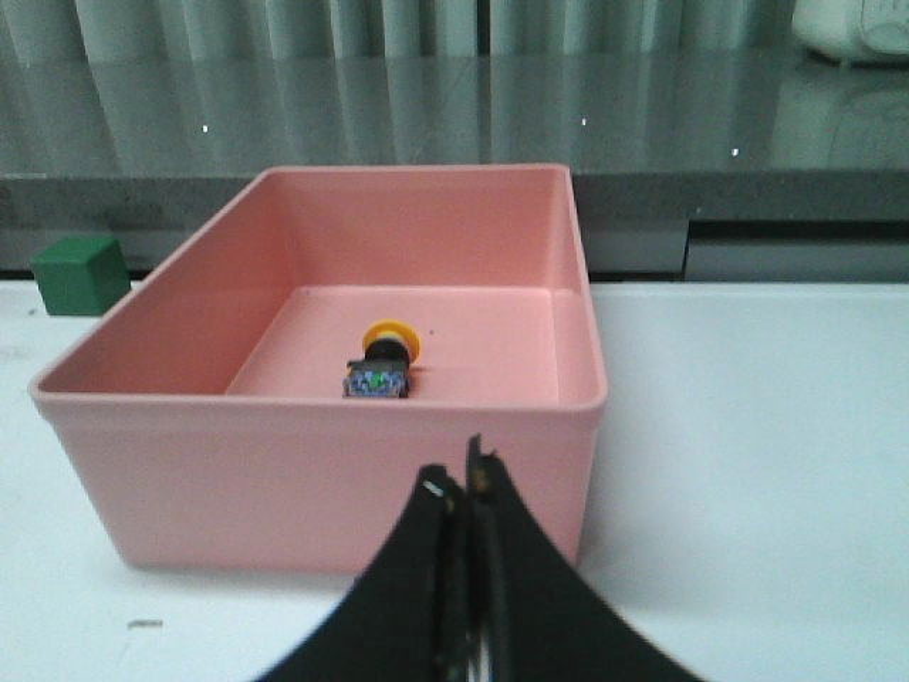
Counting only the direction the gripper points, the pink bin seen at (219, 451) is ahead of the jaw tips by 16.3cm.
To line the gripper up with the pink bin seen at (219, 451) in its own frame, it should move 10.3cm left and 8.5cm down.
